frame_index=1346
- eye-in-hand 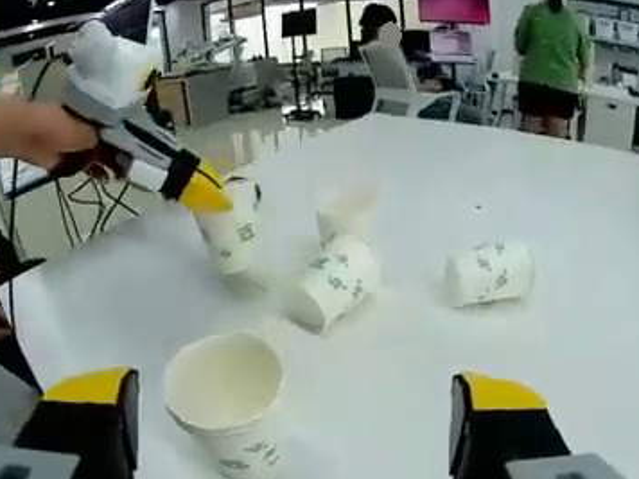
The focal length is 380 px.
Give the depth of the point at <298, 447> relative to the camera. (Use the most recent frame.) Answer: 25.4 centimetres.
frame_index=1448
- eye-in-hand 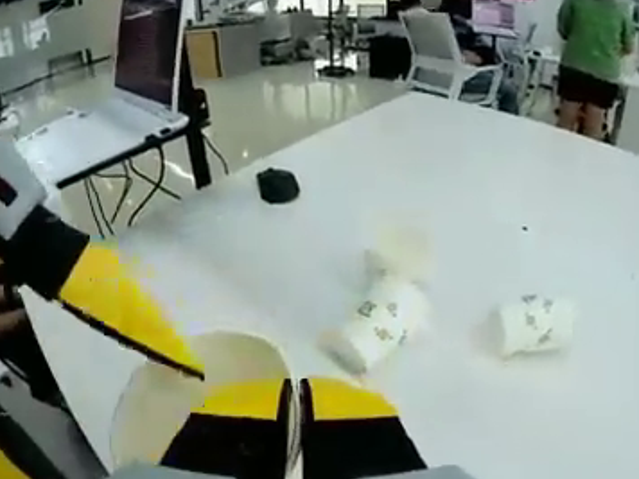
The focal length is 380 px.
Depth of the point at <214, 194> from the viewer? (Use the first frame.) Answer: 31.5 centimetres.
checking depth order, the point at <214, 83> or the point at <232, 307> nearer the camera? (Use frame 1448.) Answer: The point at <232, 307>.
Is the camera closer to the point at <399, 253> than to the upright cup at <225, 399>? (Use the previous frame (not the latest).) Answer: No.
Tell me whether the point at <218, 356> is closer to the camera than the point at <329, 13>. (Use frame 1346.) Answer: Yes.
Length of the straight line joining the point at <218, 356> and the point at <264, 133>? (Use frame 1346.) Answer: 411.7 centimetres.
